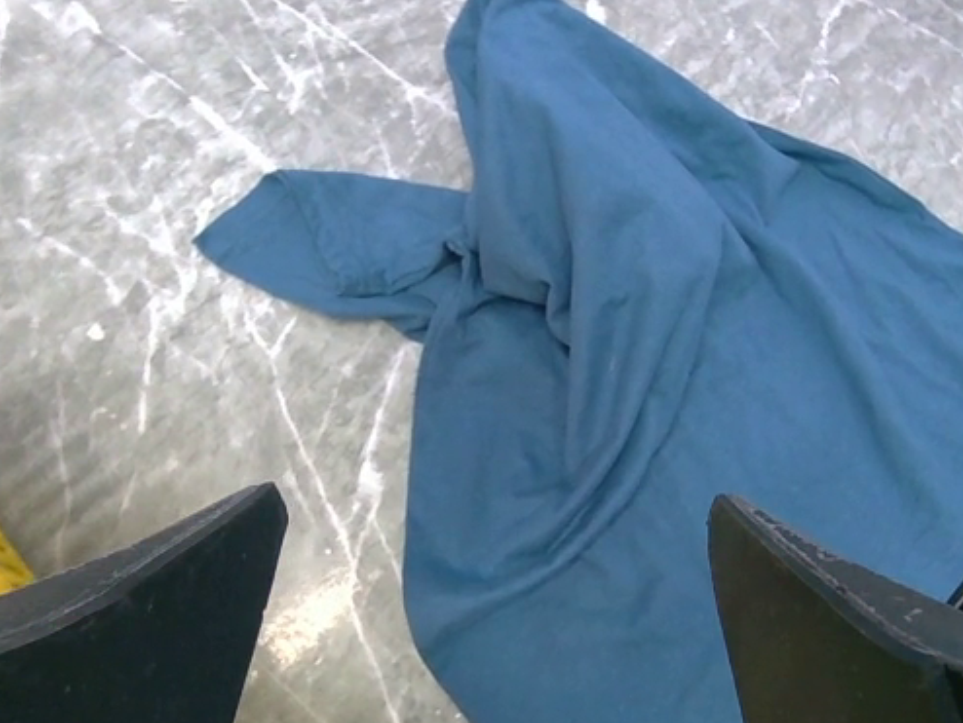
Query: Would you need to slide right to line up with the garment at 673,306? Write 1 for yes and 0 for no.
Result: 1
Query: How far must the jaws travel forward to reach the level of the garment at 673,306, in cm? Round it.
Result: The garment at 673,306: 23 cm.
